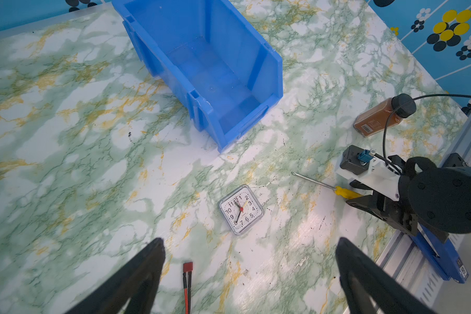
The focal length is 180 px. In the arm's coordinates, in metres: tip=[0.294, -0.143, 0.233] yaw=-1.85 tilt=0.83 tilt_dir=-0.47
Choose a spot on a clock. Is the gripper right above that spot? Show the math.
Clock: pixel (241, 207)
Where the gripper would land: (218, 224)
Offset right in the image ≈ 0.034 m
Offset up in the image ≈ 0.025 m
Image right, in the arm's axes = (cos(yaw), sin(yaw)) = (cos(-1.85), sin(-1.85)) = (-0.276, -0.961)
Image up, in the arm's axes = (-sin(yaw), cos(yaw)) = (0.961, -0.276)
Move = offset right × image right + offset up × image up = 0.034 × (-0.276, -0.961) + 0.025 × (0.961, -0.276) = (0.015, -0.040) m
New position = tip + move = (0.294, -0.143) + (0.015, -0.040) = (0.309, -0.183) m
Length of the move = √(0.015² + (-0.040)²) = 0.043 m
Lined up (within 0.02 m)? 0.043 ≥ 0.02, so no
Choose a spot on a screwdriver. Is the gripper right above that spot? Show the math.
Screwdriver: pixel (347, 193)
Where the gripper would land: (218, 224)
Offset right in the image ≈ 0.254 m
Offset up in the image ≈ 0.052 m
Image right, in the arm's axes = (cos(yaw), sin(yaw)) = (cos(-1.85), sin(-1.85)) = (-0.276, -0.961)
Image up, in the arm's axes = (-sin(yaw), cos(yaw)) = (0.961, -0.276)
Move = offset right × image right + offset up × image up = 0.254 × (-0.276, -0.961) + 0.052 × (0.961, -0.276) = (-0.020, -0.258) m
New position = tip + move = (0.294, -0.143) + (-0.020, -0.258) = (0.274, -0.401) m
Length of the move = √((-0.020)² + (-0.258)²) = 0.259 m
Lined up (within 0.02 m)? 0.259 ≥ 0.02, so no
